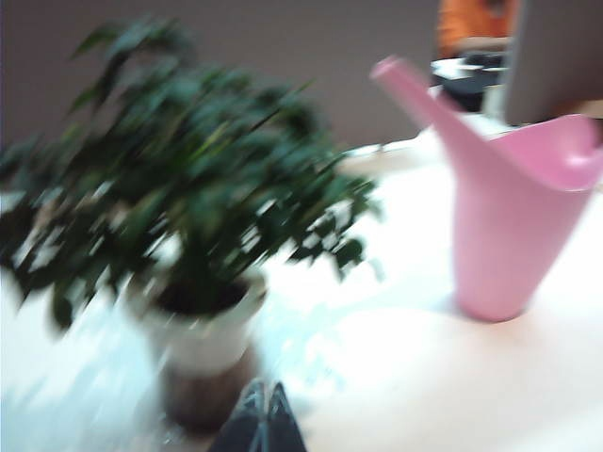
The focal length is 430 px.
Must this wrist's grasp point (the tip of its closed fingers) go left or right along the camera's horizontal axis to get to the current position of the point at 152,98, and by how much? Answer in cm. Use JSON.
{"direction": "left", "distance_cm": 5.8}

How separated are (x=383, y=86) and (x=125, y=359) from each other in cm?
65.4

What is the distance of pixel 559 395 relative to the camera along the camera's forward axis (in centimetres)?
41.6

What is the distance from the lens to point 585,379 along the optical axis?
433 millimetres

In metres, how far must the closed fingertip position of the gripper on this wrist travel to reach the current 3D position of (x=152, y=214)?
0.12

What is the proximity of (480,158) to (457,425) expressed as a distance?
24.0 cm

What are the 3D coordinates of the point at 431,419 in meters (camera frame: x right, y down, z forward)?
(0.111, 0.176, 0.392)

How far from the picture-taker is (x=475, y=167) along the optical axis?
38.5 cm

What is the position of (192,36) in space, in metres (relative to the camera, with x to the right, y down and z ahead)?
(-0.179, -0.292, 0.657)

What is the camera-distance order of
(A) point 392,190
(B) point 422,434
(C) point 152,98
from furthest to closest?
(A) point 392,190
(B) point 422,434
(C) point 152,98

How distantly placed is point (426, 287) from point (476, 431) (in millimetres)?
193

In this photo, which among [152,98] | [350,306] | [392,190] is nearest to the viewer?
[152,98]

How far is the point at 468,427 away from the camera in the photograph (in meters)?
0.39

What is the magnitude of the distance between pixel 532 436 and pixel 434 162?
1.910 feet

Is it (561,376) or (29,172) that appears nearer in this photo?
(29,172)

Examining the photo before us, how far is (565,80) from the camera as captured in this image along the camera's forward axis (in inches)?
38.81

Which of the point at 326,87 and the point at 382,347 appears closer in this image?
the point at 382,347

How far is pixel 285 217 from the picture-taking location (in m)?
0.20

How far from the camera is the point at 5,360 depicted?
438mm

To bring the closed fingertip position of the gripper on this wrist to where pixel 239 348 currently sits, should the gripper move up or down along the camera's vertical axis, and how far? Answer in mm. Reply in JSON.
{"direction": "down", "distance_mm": 62}

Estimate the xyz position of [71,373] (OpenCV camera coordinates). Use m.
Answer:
(-0.237, 0.146, 0.427)

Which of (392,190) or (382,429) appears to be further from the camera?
(392,190)

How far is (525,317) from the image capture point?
1.650ft

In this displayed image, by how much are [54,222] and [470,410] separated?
14.83 inches

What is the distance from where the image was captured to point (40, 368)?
431 millimetres

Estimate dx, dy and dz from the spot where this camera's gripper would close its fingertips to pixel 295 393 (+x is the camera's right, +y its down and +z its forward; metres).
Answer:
(-0.004, 0.122, 0.318)

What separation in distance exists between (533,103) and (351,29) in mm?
514
